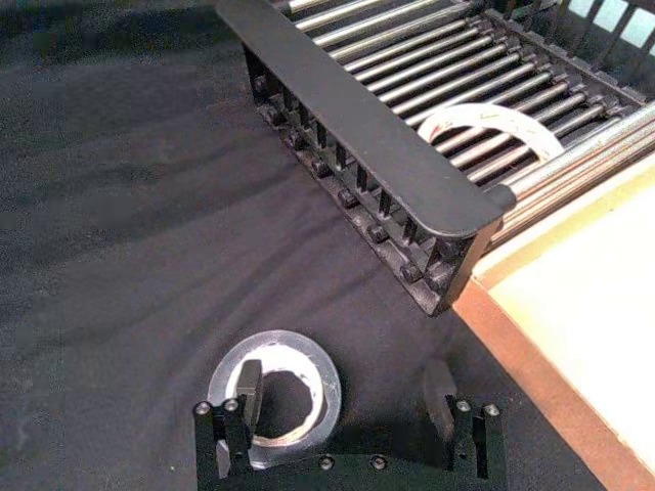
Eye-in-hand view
**Question:** Tell me if the silver tape near x=274, y=397 is nearer to the camera than 100 millimeters. (yes/no)
**Answer:** no

**Question:** Estimate the camera's range to the point at x=522, y=157. A rough figure will do.
**Answer:** Roughly 268 millimeters.

**Question:** Answer this for the image: the point at x=219, y=320 closer to the camera than the point at x=586, y=30? (yes/no)
**Answer:** yes

**Question:** How far does the silver tape near x=274, y=397 sit from the point at x=263, y=399? A rough figure will do.
**Answer:** My estimate is 6 millimeters.

**Question:** what depth is the point at x=348, y=264 at
A rough figure will do.
**Answer:** 240 millimeters.

